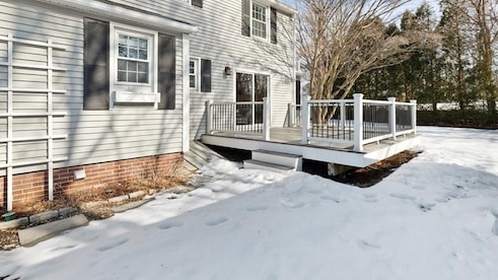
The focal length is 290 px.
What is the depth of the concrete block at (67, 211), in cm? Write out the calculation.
Edge pixels: (58, 214), (78, 209)
True size: about 29.9 cm
Size in pixels = sqrt((78 - 58)^2 + (214 - 209)^2) = 21 px
Distance = focal length * true size / size in pixels = 290 * 29.9 / 21 = 412.9 cm
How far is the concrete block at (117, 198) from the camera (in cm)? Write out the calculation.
Edge pixels: (107, 202), (129, 197)
True size: about 39.2 cm
Size in pixels = sqrt((129 - 107)^2 + (202 - 197)^2) = 23 px
Distance = focal length * true size / size in pixels = 290 * 39.2 / 23 = 494.3 cm
